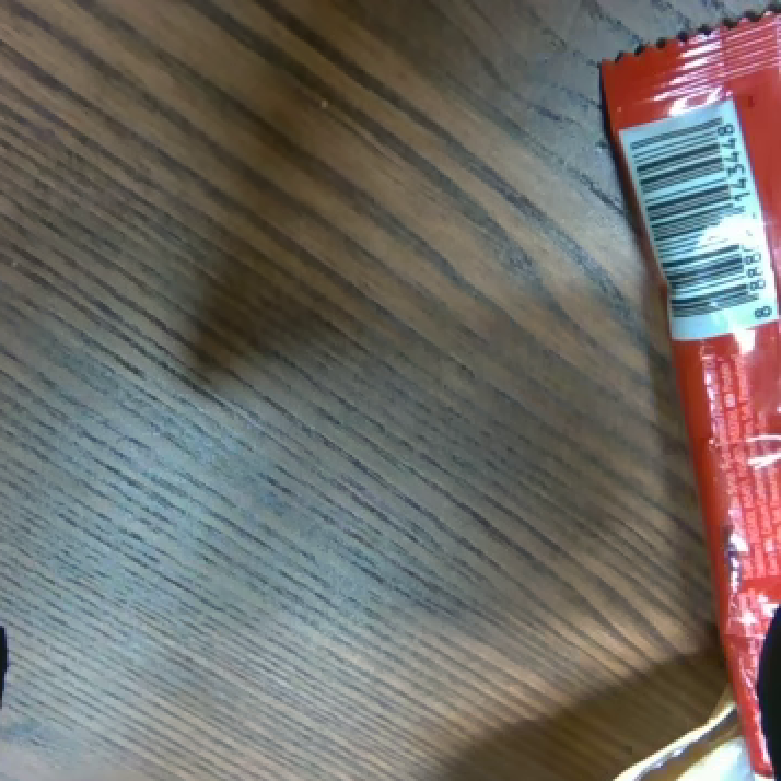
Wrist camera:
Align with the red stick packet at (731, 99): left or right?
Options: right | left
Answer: right
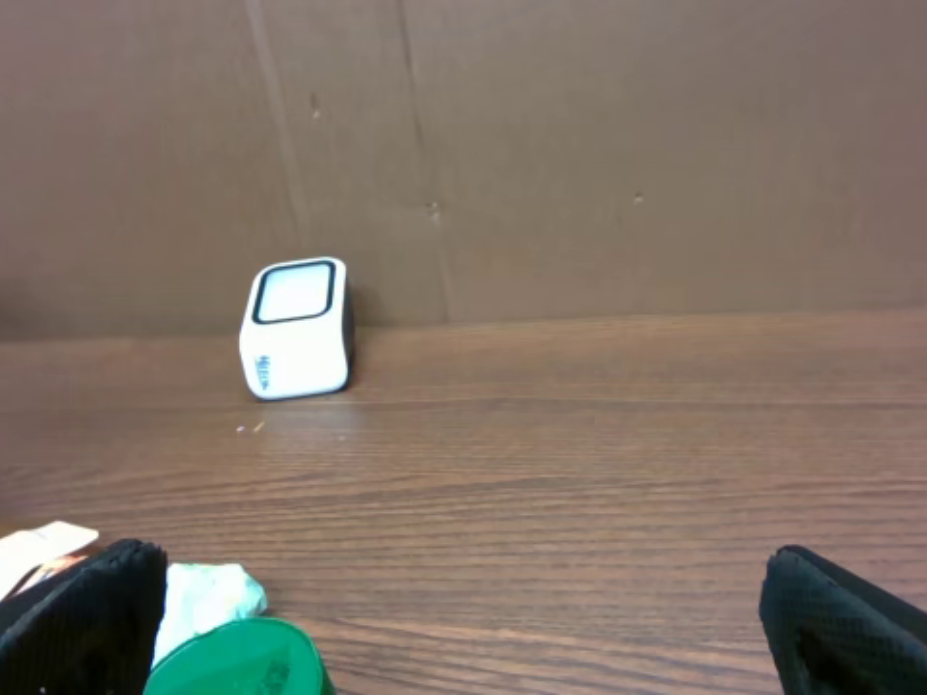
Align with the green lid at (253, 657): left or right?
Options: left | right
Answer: left
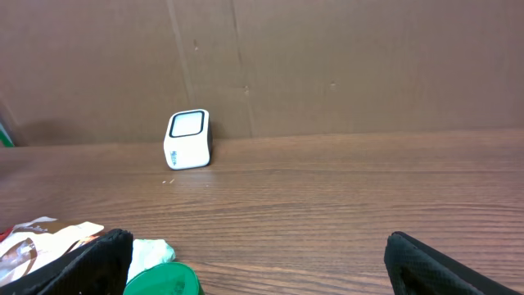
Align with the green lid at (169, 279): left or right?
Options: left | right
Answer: left
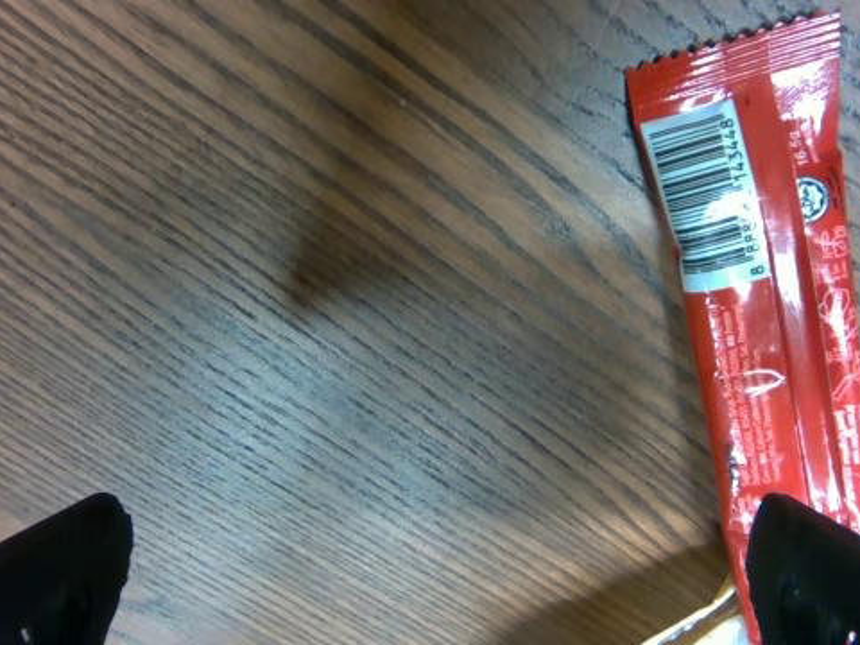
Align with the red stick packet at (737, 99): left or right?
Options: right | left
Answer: right
